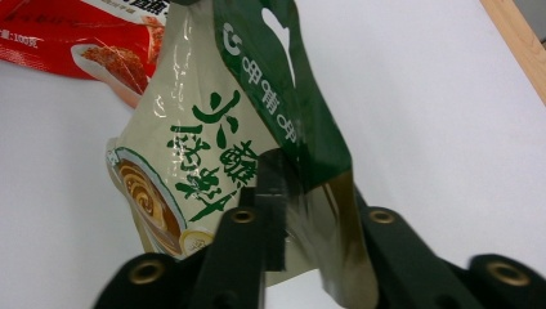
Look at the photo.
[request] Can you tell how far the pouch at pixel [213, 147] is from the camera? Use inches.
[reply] 4.0 in
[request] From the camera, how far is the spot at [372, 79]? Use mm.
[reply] 256 mm
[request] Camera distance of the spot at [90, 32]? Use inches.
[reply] 7.8 in
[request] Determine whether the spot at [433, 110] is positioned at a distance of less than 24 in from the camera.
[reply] yes
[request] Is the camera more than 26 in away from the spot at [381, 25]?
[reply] no
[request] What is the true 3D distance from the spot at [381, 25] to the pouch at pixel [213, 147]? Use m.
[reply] 0.257 m
